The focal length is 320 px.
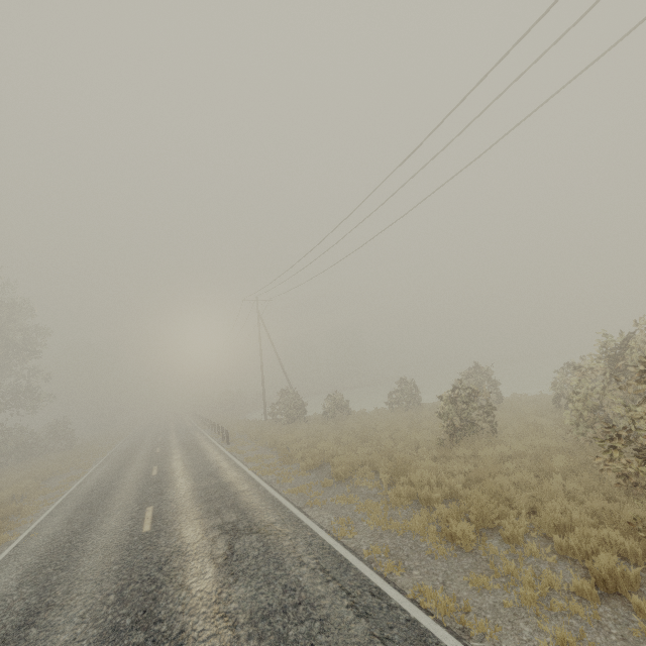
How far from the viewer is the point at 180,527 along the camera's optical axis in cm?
862

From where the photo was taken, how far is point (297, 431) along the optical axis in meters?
19.4

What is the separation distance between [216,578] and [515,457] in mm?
9263

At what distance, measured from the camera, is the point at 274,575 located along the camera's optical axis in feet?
19.3

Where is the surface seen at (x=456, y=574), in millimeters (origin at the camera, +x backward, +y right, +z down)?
(-5473, 2266, 4267)

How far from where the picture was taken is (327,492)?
10.2 m

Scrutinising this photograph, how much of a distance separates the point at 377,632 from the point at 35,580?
7.71 meters

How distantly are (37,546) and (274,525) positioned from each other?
7.00 meters

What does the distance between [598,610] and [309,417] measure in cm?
2336

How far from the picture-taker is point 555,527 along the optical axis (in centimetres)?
612

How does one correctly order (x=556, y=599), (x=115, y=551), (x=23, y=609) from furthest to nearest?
(x=115, y=551), (x=23, y=609), (x=556, y=599)

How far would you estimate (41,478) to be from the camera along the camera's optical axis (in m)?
19.8

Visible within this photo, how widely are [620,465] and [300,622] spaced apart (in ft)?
19.7

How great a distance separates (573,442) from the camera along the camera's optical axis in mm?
10391

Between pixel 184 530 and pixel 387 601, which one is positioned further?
pixel 184 530

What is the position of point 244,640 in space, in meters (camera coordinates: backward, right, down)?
(-4.44, -1.08, 4.37)

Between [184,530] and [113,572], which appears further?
[184,530]

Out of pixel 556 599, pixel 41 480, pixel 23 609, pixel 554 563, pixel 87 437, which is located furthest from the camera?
pixel 87 437

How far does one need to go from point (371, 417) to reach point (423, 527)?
14244 millimetres

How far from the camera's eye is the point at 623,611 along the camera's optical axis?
4.26 m

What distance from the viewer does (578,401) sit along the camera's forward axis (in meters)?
9.99

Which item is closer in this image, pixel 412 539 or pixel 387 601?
pixel 387 601
